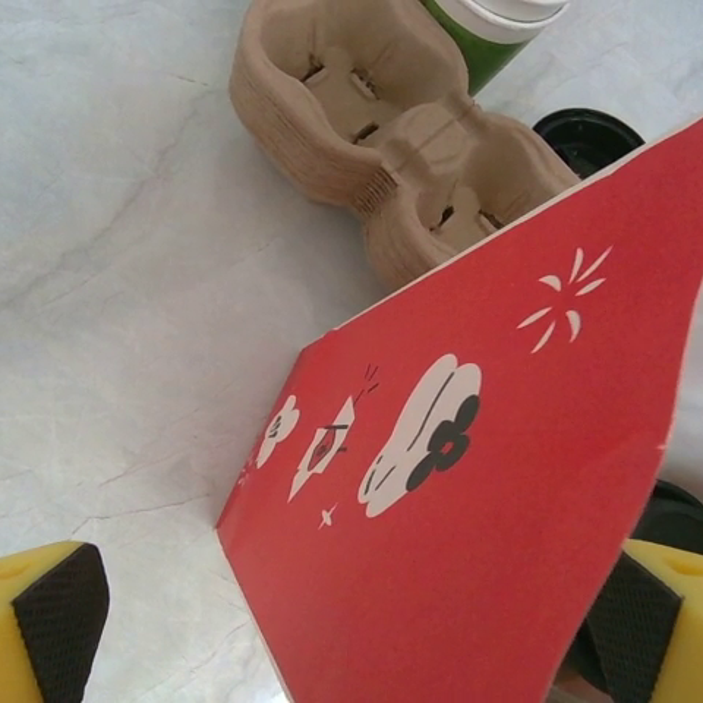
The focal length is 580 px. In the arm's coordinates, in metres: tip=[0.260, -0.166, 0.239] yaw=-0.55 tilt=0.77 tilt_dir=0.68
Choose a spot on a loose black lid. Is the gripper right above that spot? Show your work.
Loose black lid: at (588, 139)
Where the gripper would land: (219, 530)
Error right in the image ≈ 0.221 m
Error up in the image ≈ 0.238 m
Image right, in the arm's axes = (cos(yaw), sin(yaw)) = (cos(-0.55), sin(-0.55)) = (0.853, -0.523)
Image up, in the arm's axes = (-sin(yaw), cos(yaw)) = (0.523, 0.853)
Move = error right × image right + error up × image up = 0.221 × (0.853, -0.523) + 0.238 × (0.523, 0.853) = (0.313, 0.087) m
New position = tip + move = (0.260, -0.166) + (0.313, 0.087) = (0.573, -0.079) m
Length of the move = √(0.313² + 0.087²) = 0.325 m
Lined up (within 0.02 m)? 0.325 ≥ 0.02, so no
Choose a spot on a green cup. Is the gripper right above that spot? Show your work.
Green cup: at (489, 30)
Where the gripper would land: (219, 530)
Error right in the image ≈ 0.117 m
Error up in the image ≈ 0.244 m
Image right, in the arm's axes = (cos(yaw), sin(yaw)) = (cos(-0.55), sin(-0.55)) = (0.853, -0.523)
Image up, in the arm's axes = (-sin(yaw), cos(yaw)) = (0.523, 0.853)
Move = error right × image right + error up × image up = 0.117 × (0.853, -0.523) + 0.244 × (0.523, 0.853) = (0.227, 0.147) m
New position = tip + move = (0.260, -0.166) + (0.227, 0.147) = (0.487, -0.019) m
Length of the move = √(0.227² + 0.147²) = 0.270 m
Lined up (within 0.02 m)? 0.270 ≥ 0.02, so no
